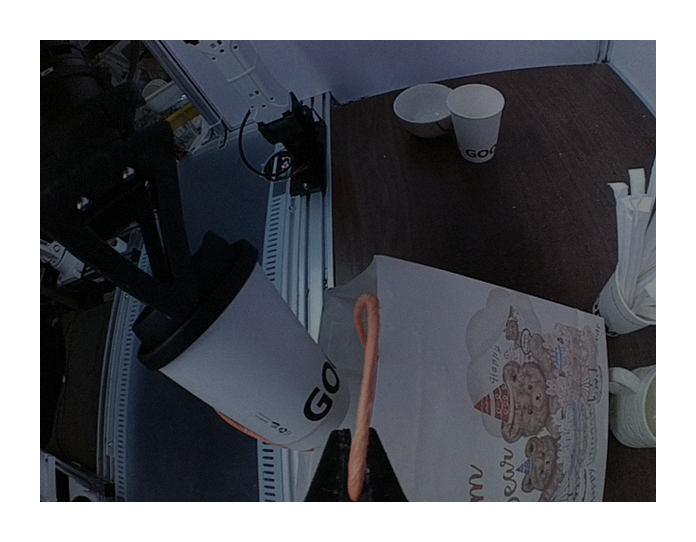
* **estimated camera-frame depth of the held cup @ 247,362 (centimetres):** 13.9
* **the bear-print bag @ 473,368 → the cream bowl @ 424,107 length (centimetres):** 50.8
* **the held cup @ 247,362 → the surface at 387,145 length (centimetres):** 52.5
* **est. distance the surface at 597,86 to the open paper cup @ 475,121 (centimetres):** 41.4
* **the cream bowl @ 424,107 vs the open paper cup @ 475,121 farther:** cream bowl
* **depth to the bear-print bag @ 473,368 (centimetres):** 18.3
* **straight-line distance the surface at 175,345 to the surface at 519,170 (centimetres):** 52.9
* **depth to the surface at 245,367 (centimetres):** 13.9
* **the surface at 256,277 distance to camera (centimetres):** 14.3
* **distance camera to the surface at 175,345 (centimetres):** 12.1
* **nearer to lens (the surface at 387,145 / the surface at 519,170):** surface at 519,170
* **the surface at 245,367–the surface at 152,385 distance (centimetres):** 52.4
